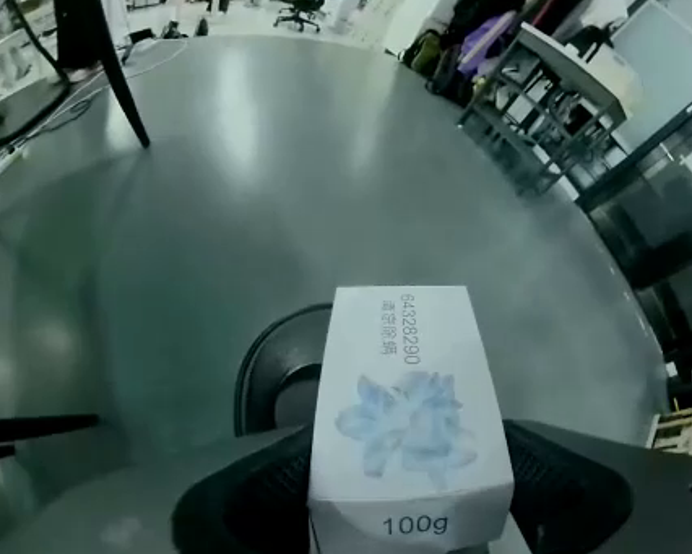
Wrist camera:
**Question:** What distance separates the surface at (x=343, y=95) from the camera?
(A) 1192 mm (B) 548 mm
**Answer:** (A)

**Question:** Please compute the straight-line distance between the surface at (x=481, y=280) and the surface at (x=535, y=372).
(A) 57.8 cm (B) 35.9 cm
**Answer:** (B)

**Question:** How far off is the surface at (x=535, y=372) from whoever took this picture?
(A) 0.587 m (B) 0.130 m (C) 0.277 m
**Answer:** (A)

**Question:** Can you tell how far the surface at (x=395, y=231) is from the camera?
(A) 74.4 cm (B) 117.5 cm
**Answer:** (A)

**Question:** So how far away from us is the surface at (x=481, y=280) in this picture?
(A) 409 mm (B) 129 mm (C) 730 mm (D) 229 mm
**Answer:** (C)

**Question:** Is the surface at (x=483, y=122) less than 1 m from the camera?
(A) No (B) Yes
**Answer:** (A)

